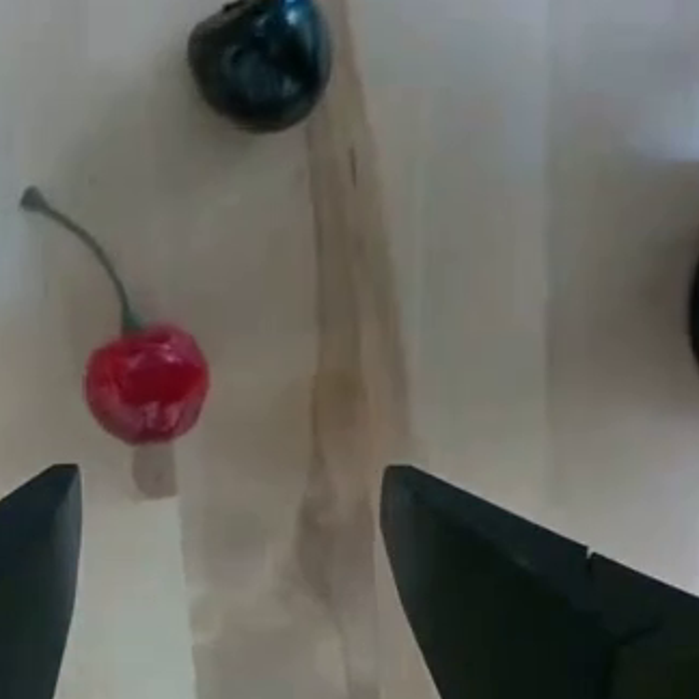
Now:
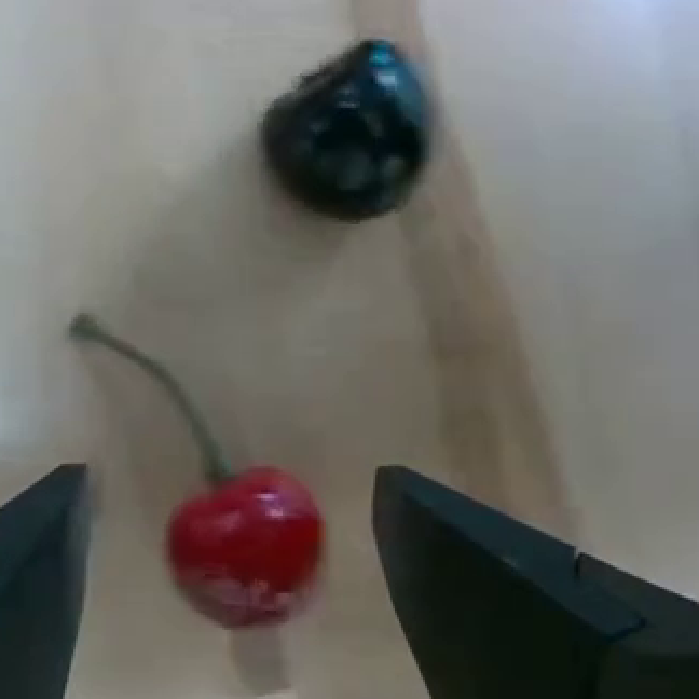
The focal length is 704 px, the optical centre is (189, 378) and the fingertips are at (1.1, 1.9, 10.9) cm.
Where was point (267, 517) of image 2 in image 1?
[164, 361]
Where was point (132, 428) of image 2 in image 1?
[67, 286]
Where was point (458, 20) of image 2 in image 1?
out of view
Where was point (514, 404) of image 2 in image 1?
[374, 295]
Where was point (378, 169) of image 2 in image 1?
[281, 91]
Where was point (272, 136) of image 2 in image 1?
[197, 54]
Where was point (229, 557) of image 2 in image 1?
[132, 389]
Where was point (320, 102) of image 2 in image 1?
[236, 29]
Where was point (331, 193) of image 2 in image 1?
[242, 107]
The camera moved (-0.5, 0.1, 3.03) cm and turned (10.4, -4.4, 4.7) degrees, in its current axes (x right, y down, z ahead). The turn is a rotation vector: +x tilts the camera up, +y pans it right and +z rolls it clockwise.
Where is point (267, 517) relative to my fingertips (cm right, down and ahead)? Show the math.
Same point in image 1: (164, 361)
Lens distortion: small
With the camera's turn undone = (164, 361) rotated by (-10.4, 4.4, -4.7) degrees = (222, 490)
Disparity in x = 222 - 267 = -45 px
Pixels from centre = 222 - 189 = 33 px
Depth = (focal length * move right - pixels from centre * move ahead) / disparity = (704 * (-0.5) - 33 * 3.03) / (-45) = (-352 - 99.99) / (-45) = -451.99 / (-45) = 10.0 cm
Right of the camera = (x - centre x) * depth / focal length = (267 - 189) * 10.0 / 704 = 1.1 cm
Down from the camera = (y - centre y) * depth / focal length = (517 - 378) * 10.0 / 704 = 2.0 cm
From the fingertips = (right, down, depth) - fingertips = (1.1, 2.0, 10.0) - (1.1, 1.9, 10.9) = (0.0, 0.1, -0.9) cm
Is that point where the fingertips would close? yes
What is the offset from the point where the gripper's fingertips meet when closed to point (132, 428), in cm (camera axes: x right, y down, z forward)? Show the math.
Same point in image 1: (67, 286)
Lens distortion: small, but the point shifts too little to triangulate reliably
Depth by eye ≈ 11.9 cm
Right of the camera = (x - centre x) * depth / focal length = (132 - 189) * 11.9 / 704 = -1.0 cm
Down from the camera = (y - centre y) * depth / focal length = (428 - 378) * 11.9 / 704 = 0.8 cm
From the fingertips = (right, down, depth) - fingertips = (-1.0, 0.8, 11.9) - (1.1, 1.9, 10.9) = (-2.1, -1.1, 1.0) cm
Is that point where the fingertips would close? maybe
